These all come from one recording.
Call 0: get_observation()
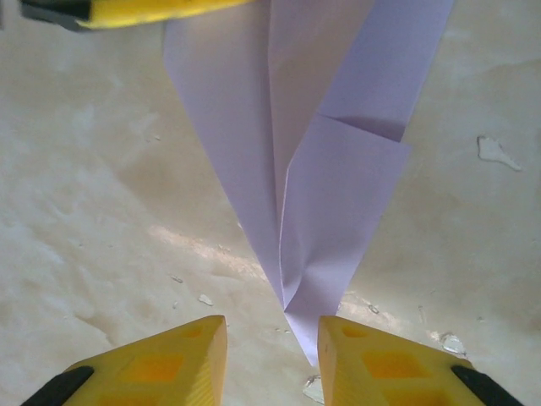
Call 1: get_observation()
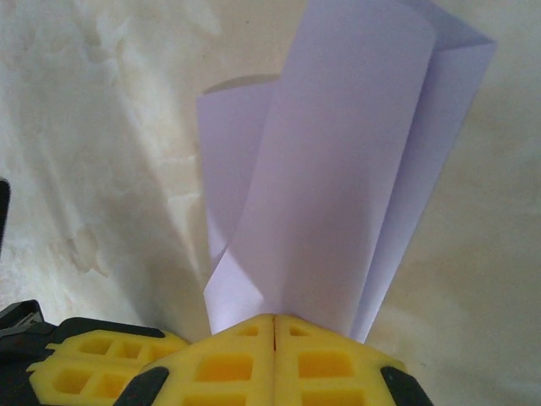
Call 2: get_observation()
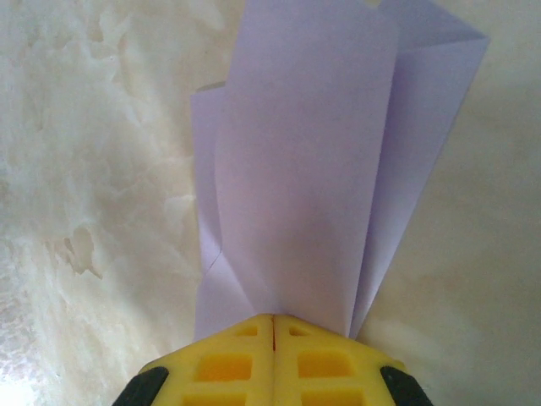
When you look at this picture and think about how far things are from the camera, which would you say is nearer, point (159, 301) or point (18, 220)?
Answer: Point (159, 301).
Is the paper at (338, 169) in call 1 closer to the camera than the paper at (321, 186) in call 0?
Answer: Yes.
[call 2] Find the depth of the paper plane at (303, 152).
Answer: 7.7cm.
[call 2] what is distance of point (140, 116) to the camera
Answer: 12.3cm.
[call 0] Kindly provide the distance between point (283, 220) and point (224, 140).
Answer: 3.9cm.
